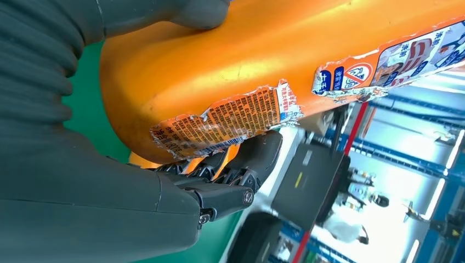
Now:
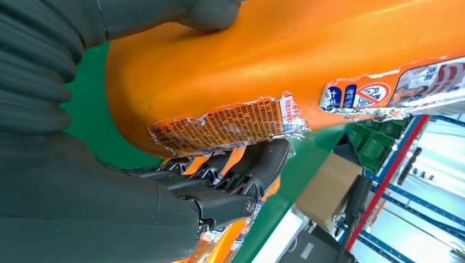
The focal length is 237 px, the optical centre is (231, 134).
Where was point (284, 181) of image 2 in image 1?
hidden
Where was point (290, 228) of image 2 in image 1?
[288, 138]
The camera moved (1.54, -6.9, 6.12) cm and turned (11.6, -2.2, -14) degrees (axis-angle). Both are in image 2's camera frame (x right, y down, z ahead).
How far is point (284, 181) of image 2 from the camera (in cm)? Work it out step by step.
In image 1: hidden, so can't triangulate
Depth by eye ≈ 62.4 cm
